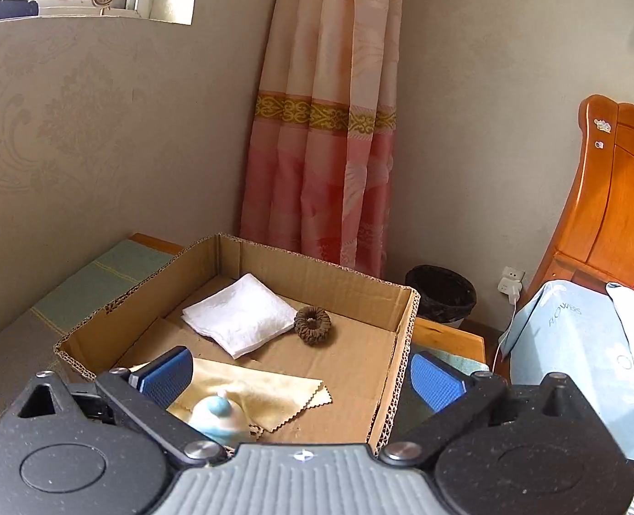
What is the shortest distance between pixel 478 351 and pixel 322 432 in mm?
246

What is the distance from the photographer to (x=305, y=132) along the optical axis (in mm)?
743

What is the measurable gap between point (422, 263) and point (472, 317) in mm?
302

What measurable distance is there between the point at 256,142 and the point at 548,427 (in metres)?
0.810

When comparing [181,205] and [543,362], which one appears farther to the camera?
[543,362]

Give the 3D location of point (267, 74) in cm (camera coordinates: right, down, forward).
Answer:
(-11.1, -42.9, 70.6)

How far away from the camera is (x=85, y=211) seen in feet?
1.319

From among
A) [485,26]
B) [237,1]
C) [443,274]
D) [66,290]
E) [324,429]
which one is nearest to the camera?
[324,429]

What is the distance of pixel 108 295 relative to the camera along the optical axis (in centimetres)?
37.1

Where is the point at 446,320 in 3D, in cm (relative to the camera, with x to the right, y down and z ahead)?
(41.4, 19.6, 101.4)

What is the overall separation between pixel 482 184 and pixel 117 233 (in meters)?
1.043

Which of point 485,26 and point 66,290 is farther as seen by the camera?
point 485,26

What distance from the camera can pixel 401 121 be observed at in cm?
102.3

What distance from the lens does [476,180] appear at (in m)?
1.021

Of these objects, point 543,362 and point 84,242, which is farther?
point 543,362

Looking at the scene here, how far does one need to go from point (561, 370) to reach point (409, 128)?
0.835m

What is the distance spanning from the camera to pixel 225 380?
26.6 centimetres

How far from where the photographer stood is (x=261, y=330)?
33.2 cm

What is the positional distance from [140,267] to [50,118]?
0.246 meters

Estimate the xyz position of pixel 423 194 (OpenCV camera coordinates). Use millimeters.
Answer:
(359, -215, 1099)

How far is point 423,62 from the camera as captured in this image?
36.13 inches

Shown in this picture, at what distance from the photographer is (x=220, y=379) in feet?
0.871

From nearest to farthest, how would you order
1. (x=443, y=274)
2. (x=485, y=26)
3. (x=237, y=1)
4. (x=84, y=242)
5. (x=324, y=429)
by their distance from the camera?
1. (x=324, y=429)
2. (x=84, y=242)
3. (x=237, y=1)
4. (x=485, y=26)
5. (x=443, y=274)
